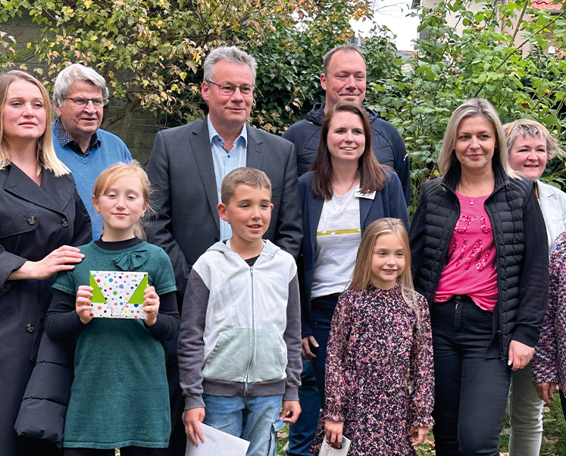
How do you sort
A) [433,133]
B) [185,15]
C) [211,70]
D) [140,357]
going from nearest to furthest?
[140,357] → [211,70] → [433,133] → [185,15]

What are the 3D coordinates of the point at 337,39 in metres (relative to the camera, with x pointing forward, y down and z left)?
(9.67, -2.45, -0.71)

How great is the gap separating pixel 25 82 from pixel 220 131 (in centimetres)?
106

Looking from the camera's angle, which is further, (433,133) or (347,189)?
(433,133)

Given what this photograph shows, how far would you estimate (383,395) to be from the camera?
3.53 meters

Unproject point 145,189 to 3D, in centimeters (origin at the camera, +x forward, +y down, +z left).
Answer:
(326, -17, 61)

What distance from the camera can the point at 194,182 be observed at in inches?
152

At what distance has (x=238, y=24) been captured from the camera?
8001mm

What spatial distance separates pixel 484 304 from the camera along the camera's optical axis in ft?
11.7

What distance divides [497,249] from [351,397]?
1.01 metres

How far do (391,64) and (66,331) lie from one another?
24.8ft

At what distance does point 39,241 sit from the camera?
323 centimetres

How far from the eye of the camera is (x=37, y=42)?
8.27 m

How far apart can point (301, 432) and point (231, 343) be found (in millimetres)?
1640

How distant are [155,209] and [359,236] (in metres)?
1.08

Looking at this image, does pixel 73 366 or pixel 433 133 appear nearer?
pixel 73 366

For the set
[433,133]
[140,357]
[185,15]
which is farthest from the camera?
[185,15]

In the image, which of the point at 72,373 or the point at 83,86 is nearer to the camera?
the point at 72,373

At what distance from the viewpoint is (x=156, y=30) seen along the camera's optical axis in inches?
312

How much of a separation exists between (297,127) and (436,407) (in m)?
1.91

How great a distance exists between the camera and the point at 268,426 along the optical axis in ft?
11.4

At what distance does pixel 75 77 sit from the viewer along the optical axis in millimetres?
3989

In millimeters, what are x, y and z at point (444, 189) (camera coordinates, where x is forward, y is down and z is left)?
(3789, -196, -828)
